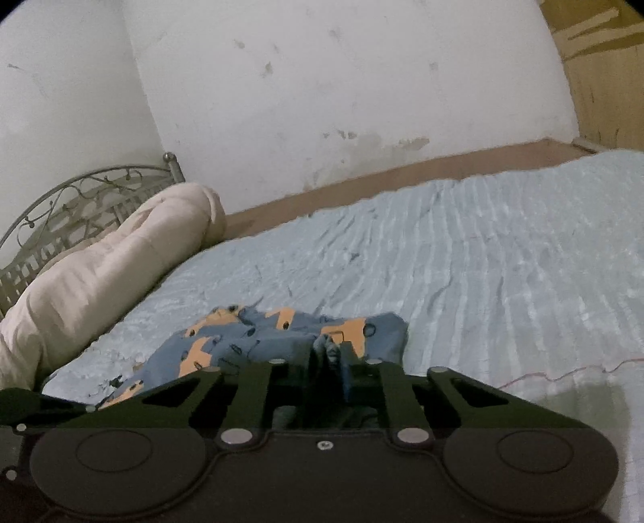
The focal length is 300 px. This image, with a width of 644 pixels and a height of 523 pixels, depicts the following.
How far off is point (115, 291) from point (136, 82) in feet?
5.916

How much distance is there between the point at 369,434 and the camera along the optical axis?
2.23 inches

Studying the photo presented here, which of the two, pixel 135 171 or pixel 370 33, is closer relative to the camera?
pixel 370 33

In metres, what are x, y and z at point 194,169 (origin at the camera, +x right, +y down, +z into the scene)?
(-0.834, -0.688, 1.705)

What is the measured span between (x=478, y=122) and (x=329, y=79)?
2.268 ft

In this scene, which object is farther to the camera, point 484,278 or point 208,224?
point 208,224

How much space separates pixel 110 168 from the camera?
1.318 meters

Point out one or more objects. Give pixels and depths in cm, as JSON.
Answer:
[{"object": "bed", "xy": [503, 262], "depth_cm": 23.9}]

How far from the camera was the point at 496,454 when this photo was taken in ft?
0.146

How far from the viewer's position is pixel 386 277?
0.299 metres

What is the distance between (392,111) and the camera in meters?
1.149

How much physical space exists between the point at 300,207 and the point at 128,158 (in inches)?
48.32

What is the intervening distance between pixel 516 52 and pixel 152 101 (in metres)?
2.110

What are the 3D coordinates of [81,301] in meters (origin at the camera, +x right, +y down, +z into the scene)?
(-0.517, 0.051, 0.481)

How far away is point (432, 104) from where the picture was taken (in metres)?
1.066

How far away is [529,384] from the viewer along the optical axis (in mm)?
125

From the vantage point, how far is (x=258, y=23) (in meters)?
1.086

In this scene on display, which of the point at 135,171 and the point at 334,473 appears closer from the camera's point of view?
the point at 334,473
